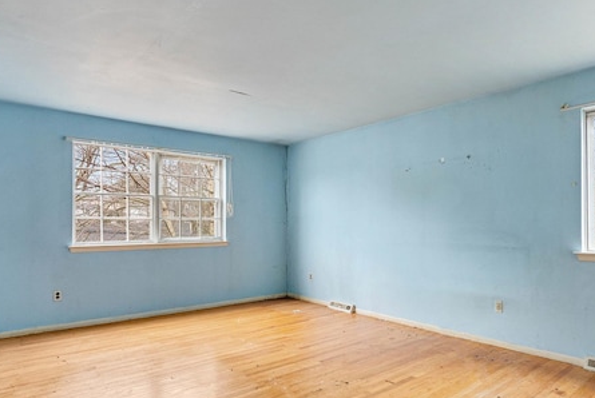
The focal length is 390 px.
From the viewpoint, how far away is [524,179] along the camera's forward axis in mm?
3433

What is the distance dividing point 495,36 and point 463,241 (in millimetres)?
2063

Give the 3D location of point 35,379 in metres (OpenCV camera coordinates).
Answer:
(-1.97, 1.39, 3.20)

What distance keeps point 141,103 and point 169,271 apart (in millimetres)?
2208

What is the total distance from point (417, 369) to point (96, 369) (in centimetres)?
263

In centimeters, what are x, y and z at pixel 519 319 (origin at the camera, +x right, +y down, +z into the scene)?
(208, 113, 339)

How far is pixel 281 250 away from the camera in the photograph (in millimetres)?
6473

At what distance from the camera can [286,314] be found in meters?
5.15

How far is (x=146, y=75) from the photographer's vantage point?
3638 millimetres

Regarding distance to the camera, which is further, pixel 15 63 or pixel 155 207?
pixel 155 207

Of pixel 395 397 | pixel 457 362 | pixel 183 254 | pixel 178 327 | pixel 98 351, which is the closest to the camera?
pixel 395 397

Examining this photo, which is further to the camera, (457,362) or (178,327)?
(178,327)

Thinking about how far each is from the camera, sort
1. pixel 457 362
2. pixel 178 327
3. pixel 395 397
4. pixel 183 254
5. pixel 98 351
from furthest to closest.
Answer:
pixel 183 254
pixel 178 327
pixel 98 351
pixel 457 362
pixel 395 397

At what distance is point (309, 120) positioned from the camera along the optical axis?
16.5ft

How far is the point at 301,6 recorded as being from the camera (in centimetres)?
239

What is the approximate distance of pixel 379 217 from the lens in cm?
493

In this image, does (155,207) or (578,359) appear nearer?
(578,359)

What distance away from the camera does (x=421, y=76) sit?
135 inches

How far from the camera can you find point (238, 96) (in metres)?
4.15

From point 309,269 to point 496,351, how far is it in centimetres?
315

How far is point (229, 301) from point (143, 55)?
3.74 m

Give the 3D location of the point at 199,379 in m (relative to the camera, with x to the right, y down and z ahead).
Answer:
(-0.73, 1.39, 3.04)

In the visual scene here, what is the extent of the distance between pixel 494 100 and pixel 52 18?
359cm
